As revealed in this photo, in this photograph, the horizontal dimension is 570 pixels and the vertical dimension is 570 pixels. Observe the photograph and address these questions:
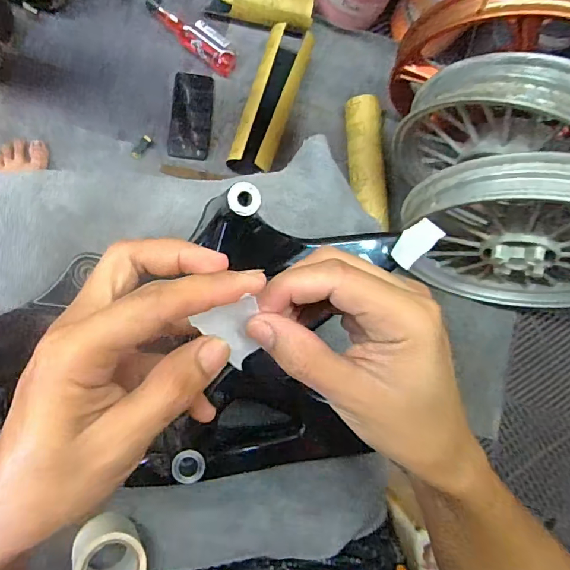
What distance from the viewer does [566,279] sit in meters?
0.826

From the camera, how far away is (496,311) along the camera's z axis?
93.4cm

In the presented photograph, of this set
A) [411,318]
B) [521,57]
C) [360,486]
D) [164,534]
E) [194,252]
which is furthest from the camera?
[521,57]

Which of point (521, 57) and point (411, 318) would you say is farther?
point (521, 57)

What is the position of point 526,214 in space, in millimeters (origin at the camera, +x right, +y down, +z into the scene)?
(351, -105, 693)

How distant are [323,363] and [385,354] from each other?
27 mm

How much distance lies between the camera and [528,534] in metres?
0.273

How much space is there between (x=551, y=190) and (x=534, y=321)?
1.478ft

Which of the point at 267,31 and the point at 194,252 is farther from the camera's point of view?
the point at 267,31

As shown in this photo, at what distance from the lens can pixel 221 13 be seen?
0.850 meters

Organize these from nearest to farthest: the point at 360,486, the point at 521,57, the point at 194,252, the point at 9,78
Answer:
1. the point at 194,252
2. the point at 360,486
3. the point at 521,57
4. the point at 9,78

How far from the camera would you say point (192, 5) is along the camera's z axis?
859mm

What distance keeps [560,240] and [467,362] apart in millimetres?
327

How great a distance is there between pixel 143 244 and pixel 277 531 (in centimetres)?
30.6

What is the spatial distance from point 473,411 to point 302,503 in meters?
0.663

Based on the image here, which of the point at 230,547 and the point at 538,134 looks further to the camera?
the point at 538,134

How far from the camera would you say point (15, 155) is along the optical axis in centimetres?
76.7

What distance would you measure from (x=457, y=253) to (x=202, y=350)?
0.726 meters

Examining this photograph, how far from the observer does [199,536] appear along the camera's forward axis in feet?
1.235

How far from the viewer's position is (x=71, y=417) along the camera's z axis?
0.544 ft

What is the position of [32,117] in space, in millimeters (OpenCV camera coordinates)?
(-468, -310, 782)

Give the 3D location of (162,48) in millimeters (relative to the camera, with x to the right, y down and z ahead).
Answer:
(-240, -459, 840)

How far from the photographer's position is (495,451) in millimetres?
958
